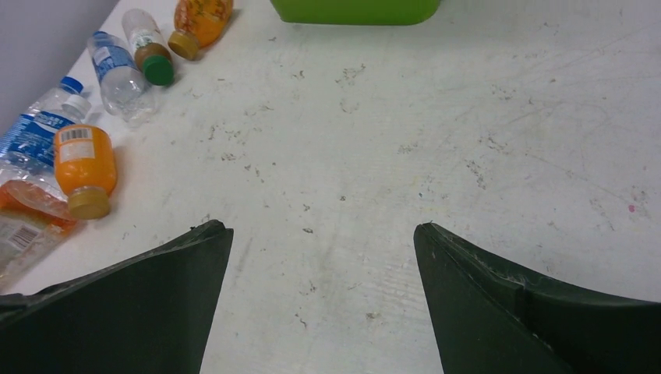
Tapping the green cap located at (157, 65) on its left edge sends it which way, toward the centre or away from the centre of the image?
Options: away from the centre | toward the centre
toward the centre

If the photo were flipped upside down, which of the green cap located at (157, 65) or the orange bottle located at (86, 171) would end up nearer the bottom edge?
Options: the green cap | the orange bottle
the green cap

